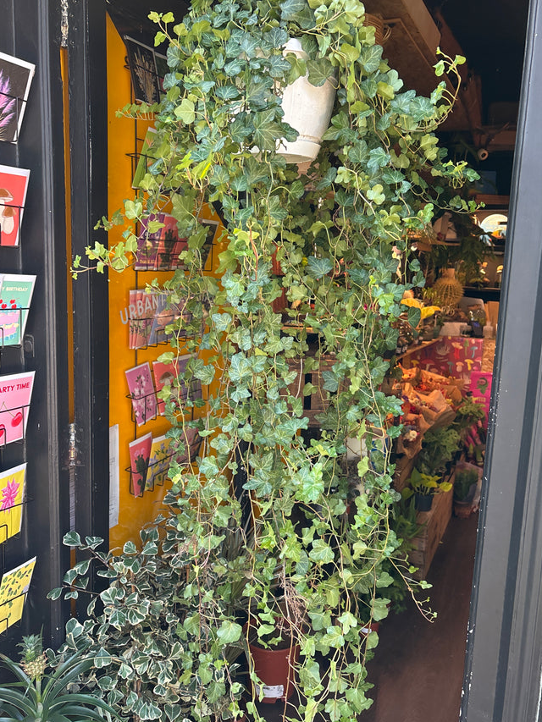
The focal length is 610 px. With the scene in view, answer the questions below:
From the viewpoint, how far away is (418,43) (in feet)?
7.64

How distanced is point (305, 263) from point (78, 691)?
131 centimetres

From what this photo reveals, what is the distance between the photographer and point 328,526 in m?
1.43

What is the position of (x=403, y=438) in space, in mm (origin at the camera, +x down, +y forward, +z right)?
(481, 3821, 827)

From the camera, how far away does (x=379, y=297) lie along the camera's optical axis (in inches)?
50.5

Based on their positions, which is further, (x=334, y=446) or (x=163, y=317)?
(x=163, y=317)

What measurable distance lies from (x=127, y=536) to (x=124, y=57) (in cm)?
152

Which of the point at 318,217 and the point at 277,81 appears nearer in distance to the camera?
the point at 277,81

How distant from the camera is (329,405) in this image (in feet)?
5.53

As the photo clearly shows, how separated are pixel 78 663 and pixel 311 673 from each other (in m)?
0.67

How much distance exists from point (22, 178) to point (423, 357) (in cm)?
445

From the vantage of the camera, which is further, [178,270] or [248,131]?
[178,270]

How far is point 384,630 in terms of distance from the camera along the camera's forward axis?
3.20 m

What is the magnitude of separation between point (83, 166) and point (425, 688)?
260 cm

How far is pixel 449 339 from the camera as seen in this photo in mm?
5561

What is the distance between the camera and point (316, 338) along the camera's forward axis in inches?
137

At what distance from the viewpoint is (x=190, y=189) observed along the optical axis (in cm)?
147

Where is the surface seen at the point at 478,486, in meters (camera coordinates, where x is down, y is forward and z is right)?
(1.03, 5.00, 1.69)

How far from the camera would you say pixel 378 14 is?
209cm

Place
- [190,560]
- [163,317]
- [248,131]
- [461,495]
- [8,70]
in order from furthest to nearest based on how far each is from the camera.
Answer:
[461,495]
[163,317]
[190,560]
[8,70]
[248,131]

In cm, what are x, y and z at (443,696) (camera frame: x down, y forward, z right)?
(150, 273, 77)

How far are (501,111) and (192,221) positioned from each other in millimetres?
5525

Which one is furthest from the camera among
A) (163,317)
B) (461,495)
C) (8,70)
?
(461,495)
